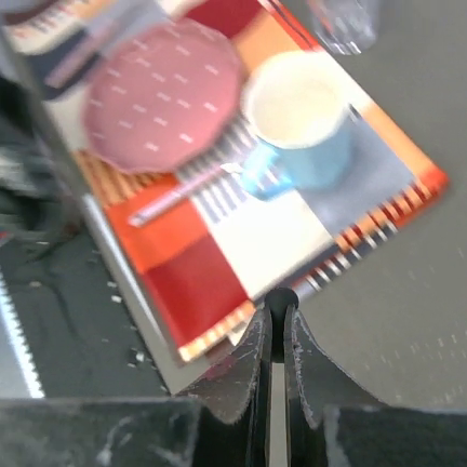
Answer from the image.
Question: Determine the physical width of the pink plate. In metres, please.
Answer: 0.196 metres

